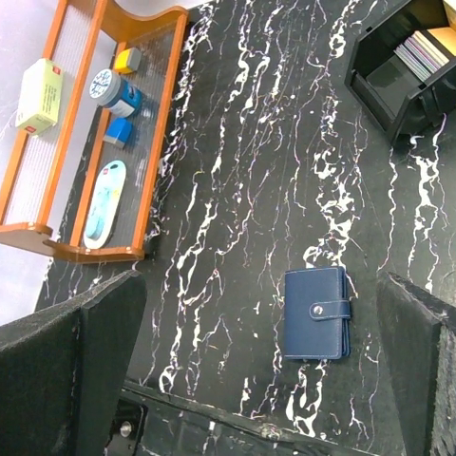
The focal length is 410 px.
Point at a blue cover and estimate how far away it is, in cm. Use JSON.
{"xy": [315, 287], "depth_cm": 47.9}
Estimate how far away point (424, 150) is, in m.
0.484
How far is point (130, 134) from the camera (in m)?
0.774
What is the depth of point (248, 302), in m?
0.543
